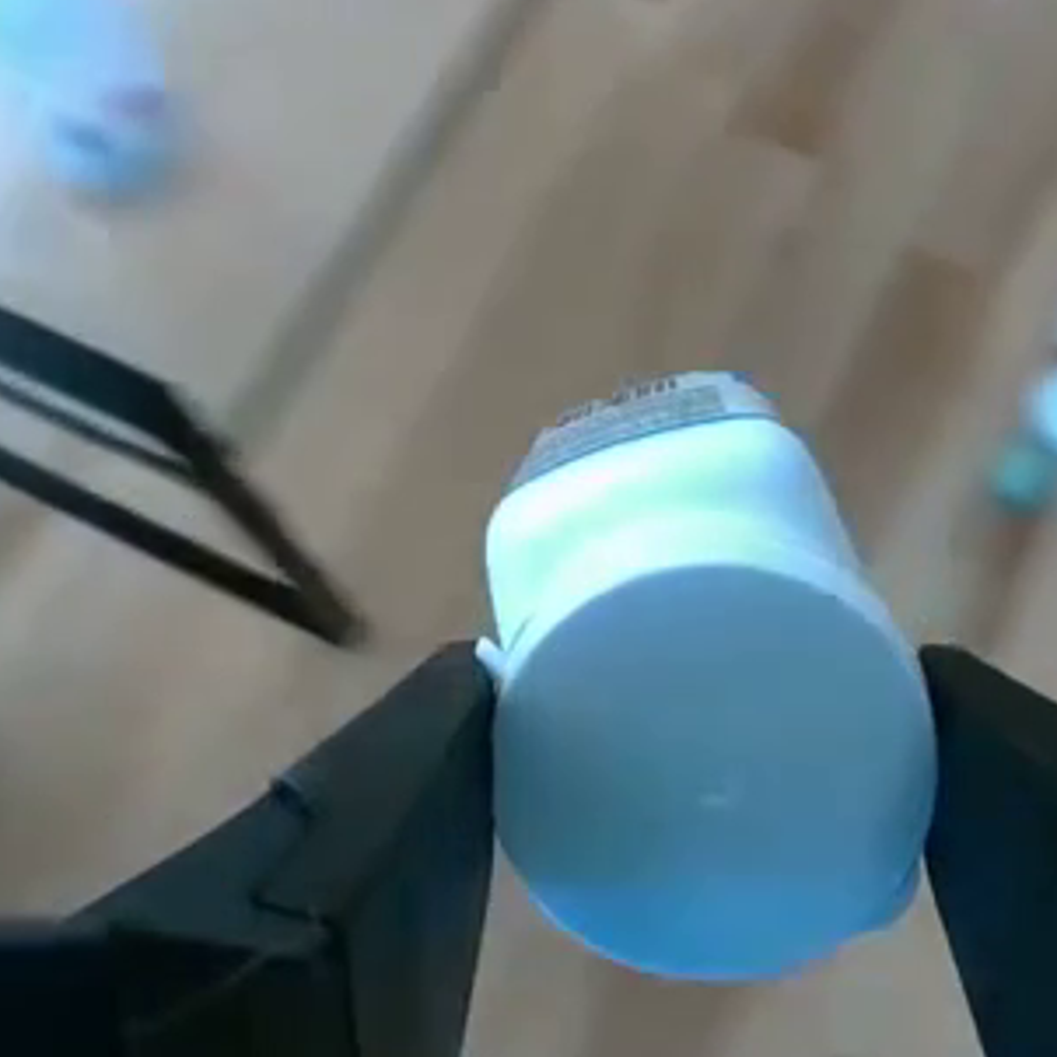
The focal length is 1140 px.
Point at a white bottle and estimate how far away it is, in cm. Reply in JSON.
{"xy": [719, 771], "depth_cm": 9.1}
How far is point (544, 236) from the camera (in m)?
0.429
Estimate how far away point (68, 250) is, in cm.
25.9
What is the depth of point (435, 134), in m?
0.270
